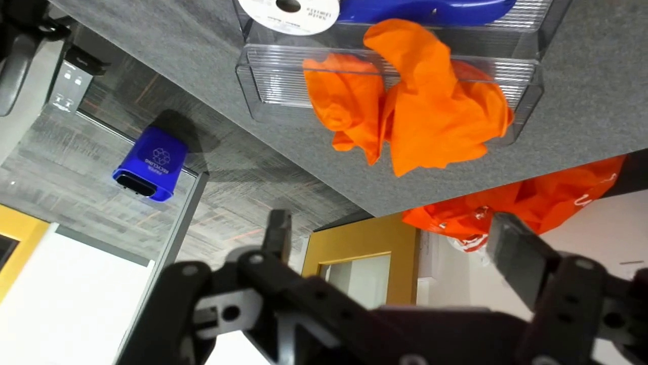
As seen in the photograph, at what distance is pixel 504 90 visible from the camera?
30.9 centimetres

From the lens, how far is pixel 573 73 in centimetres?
37.9

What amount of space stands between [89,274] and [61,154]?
1588mm

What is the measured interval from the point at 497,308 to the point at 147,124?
1.774m

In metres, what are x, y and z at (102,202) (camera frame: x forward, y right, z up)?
(2.638, -1.571, -0.128)

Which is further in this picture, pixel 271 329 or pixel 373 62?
pixel 373 62

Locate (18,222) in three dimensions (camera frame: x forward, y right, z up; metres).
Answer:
(3.074, -2.520, -0.316)

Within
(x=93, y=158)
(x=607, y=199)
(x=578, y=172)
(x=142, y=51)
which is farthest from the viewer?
(x=93, y=158)

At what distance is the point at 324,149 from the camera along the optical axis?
1.853ft

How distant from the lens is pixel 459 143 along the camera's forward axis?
0.313 metres

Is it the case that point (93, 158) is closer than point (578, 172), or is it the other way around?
point (578, 172)

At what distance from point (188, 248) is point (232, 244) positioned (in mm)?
511

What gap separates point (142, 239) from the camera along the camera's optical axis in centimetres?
313.4

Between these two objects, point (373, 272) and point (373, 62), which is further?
point (373, 272)

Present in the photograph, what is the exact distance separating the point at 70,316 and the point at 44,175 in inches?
54.73

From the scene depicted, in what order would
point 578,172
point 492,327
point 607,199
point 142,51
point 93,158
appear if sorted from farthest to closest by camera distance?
point 93,158 → point 607,199 → point 578,172 → point 142,51 → point 492,327

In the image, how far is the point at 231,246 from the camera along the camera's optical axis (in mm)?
2926

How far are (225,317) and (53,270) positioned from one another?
150.61 inches

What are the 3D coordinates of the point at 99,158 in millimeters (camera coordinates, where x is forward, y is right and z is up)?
(2106, -1271, 148)

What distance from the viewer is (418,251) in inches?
77.82

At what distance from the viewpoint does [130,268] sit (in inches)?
137.77

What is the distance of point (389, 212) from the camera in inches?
28.01

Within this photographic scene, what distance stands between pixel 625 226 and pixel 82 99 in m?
2.298
